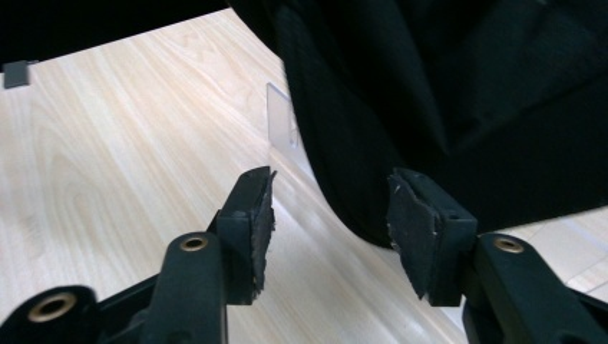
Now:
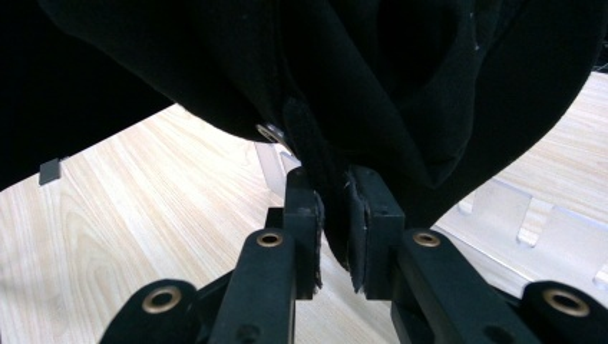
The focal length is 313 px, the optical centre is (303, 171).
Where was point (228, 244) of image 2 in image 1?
[223, 192]
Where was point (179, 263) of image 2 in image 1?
[169, 203]
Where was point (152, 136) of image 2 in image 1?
[141, 58]
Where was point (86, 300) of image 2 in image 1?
[65, 227]
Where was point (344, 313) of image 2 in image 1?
[334, 278]
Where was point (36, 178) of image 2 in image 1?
[1, 79]
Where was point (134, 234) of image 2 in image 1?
[119, 164]
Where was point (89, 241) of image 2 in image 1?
[67, 164]
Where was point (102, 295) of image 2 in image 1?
[83, 225]
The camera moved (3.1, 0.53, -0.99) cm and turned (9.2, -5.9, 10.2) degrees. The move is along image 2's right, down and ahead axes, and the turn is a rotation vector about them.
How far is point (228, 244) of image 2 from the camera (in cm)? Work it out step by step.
Match in image 1: (223, 192)
Lens distortion: small
With the camera's turn undone = (223, 192) rotated by (-9.2, 5.9, -10.2) degrees = (264, 254)
Disparity in x = 264 - 228 = 36 px
Pixels from centre = 264 - 303 = -39 px
Depth = (focal length * move right - pixels from centre * move ahead) / disparity = (313 * 3.1 - (-39) * (-0.99)) / 36 = (970.3 - 38.61) / 36 = 931.69 / 36 = 25.9 cm
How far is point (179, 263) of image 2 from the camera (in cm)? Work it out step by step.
Match in image 1: (169, 203)
Lens distortion: small
With the camera's turn undone = (169, 203) rotated by (-9.2, 5.9, -10.2) degrees = (214, 273)
Disparity in x = 214 - 179 = 35 px
Pixels from centre = 214 - 303 = -89 px
Depth = (focal length * move right - pixels from centre * move ahead) / disparity = (313 * 3.1 - (-89) * (-0.99)) / 35 = (970.3 - 88.11) / 35 = 882.19 / 35 = 25.2 cm
